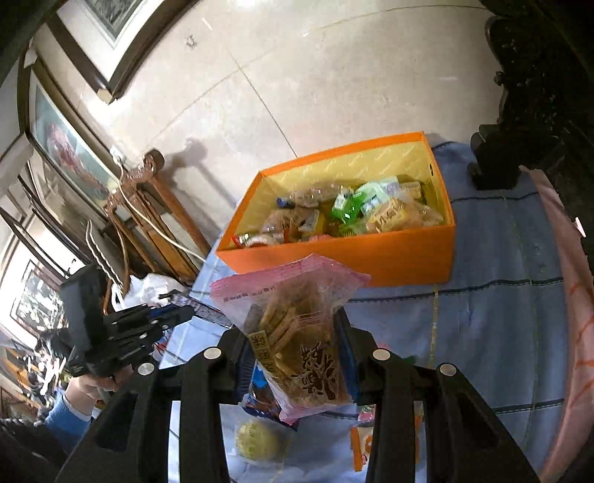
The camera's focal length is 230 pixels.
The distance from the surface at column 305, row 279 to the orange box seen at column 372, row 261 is seven inches.
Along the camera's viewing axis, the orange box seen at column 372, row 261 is ten inches out.
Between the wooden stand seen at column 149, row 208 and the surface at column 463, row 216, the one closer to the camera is the surface at column 463, row 216.
